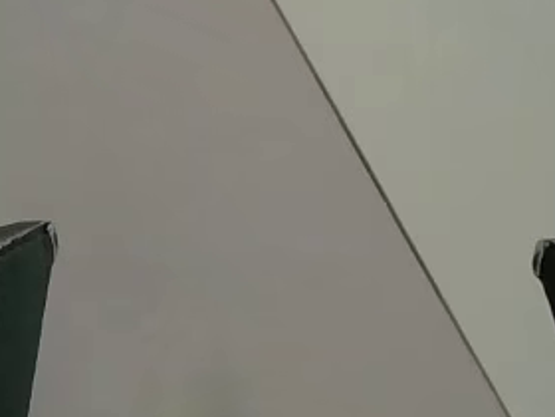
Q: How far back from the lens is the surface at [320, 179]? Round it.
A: 0.25 m.
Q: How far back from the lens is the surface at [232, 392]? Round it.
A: 0.19 m.
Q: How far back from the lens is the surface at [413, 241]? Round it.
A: 0.26 m.
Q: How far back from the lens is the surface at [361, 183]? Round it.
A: 0.26 m.
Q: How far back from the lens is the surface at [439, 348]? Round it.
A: 0.25 m.
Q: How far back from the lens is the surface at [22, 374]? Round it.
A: 0.09 m.
